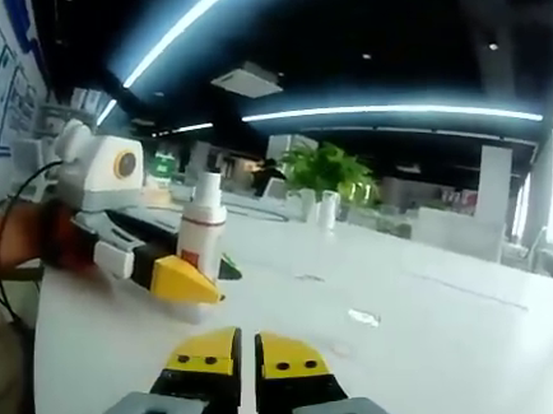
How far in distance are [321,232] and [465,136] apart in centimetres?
451.4

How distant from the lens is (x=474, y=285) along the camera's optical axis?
1.446ft

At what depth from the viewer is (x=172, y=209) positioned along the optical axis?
72.1 centimetres

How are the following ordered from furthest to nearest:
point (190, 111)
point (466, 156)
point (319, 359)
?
point (190, 111) → point (466, 156) → point (319, 359)

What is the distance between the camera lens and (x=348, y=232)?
100.1 cm

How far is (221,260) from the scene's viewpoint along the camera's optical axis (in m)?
0.21

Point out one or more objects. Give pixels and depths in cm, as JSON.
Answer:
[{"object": "bottle", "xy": [201, 229], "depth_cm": 17.9}, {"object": "white tabletop", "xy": [447, 358], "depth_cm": 17.7}, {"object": "potted plant", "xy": [331, 171], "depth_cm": 93.3}]

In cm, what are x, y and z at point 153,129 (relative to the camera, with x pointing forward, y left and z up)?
(511.4, 256.8, 164.4)

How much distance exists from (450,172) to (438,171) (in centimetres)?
25.1

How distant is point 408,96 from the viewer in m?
3.30

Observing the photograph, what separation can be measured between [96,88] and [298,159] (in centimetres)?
503.2

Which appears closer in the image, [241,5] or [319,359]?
[319,359]

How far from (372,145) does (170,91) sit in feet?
13.44

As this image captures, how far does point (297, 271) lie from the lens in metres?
0.39

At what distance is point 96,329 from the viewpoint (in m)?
0.14

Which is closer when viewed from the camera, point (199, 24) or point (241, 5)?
point (241, 5)

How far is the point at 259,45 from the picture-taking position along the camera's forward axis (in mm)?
3009

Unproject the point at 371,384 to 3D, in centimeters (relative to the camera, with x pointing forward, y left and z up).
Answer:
(14.6, -6.7, -11.9)
